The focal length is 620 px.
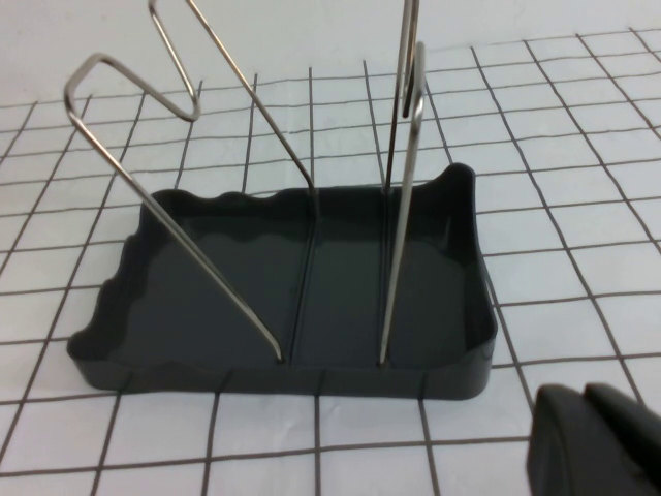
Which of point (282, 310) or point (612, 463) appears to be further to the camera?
point (282, 310)

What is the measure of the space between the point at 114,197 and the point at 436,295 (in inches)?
9.43

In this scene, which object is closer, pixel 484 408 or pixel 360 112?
pixel 484 408

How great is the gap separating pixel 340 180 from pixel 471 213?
112mm

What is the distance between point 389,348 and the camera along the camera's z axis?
1.075 feet

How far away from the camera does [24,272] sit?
389 mm

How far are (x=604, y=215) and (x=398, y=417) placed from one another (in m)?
0.205

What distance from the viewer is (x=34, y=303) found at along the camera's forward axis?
0.368m

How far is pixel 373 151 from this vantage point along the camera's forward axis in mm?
471

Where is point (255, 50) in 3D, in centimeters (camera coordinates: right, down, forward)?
(-6.5, -18.7, 55.7)

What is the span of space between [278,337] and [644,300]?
7.92 inches

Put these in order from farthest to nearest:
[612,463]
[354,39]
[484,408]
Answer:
[354,39], [484,408], [612,463]

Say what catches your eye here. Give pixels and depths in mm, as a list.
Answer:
- rack (311, 300): 357 mm

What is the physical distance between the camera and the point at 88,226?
42.1 cm

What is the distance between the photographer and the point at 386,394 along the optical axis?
303 millimetres

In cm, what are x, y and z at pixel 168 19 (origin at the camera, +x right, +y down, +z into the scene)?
(-13.5, -20.4, 53.3)

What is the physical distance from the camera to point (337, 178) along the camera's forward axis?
44.8cm

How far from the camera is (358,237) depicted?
1.295 feet
